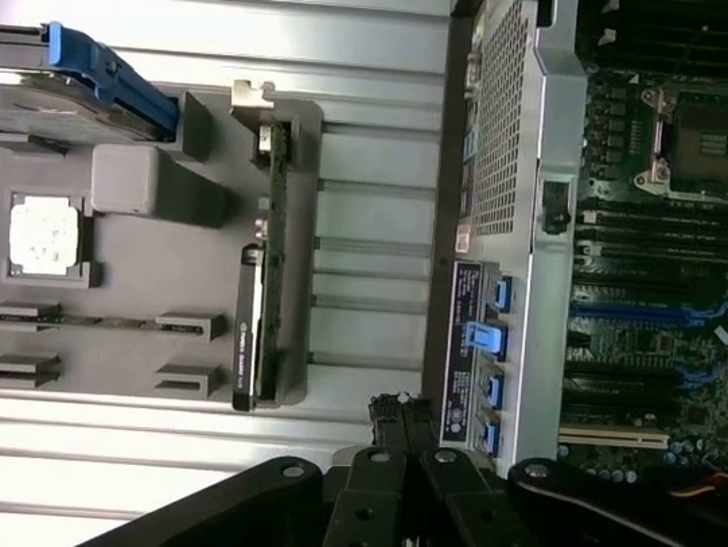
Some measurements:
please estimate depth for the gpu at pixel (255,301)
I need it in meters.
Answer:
0.287 meters
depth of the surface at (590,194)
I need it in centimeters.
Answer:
34.5 centimeters
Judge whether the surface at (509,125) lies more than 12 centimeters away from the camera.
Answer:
Yes
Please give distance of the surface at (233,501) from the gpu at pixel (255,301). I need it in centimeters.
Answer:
20.2 centimeters
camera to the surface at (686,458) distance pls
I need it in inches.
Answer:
13.7 inches
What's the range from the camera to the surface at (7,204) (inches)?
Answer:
13.6 inches
